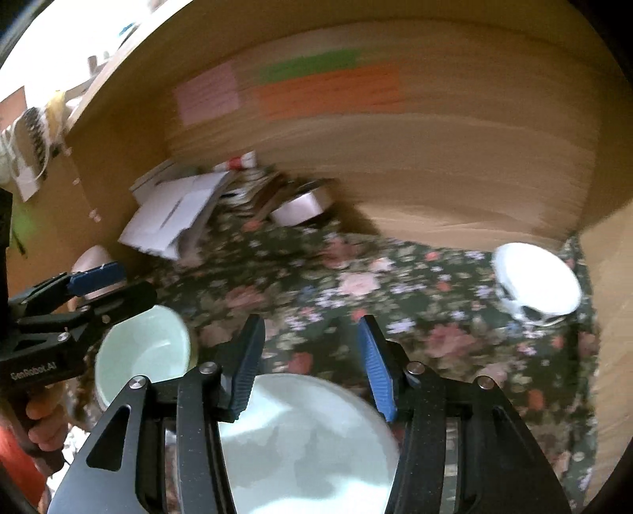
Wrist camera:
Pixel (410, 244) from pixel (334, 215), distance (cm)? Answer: Roughly 12.6 cm.
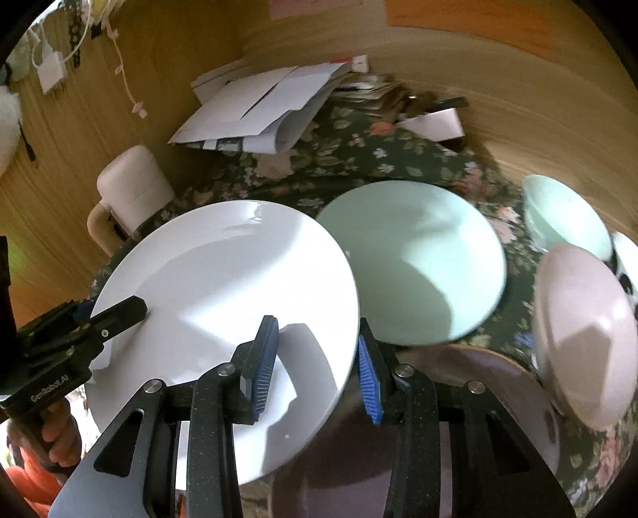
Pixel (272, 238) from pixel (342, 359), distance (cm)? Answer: Roughly 9.4 cm.
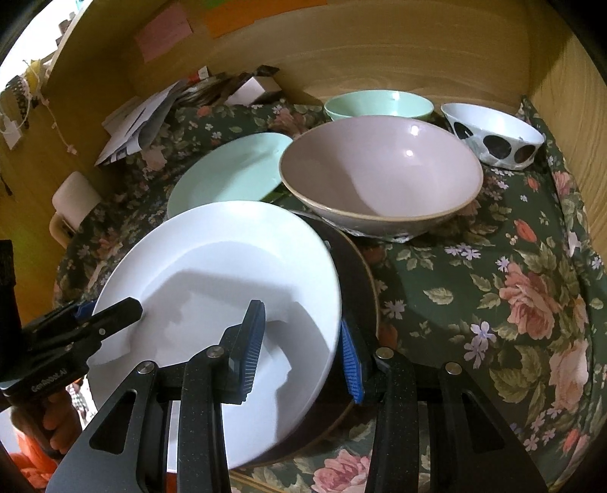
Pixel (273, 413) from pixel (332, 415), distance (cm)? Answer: Roughly 2.7 cm.
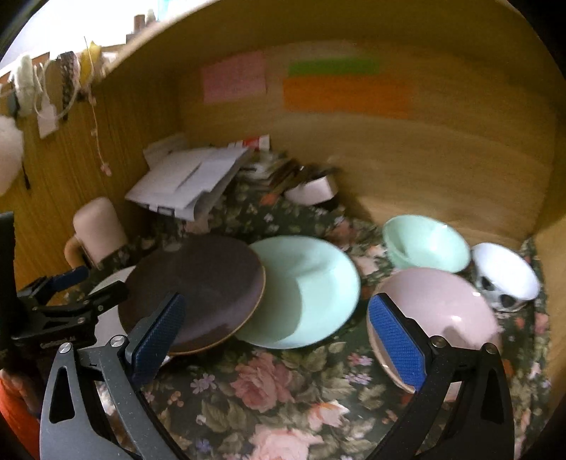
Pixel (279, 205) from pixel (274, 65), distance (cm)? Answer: Roughly 24.3 cm.
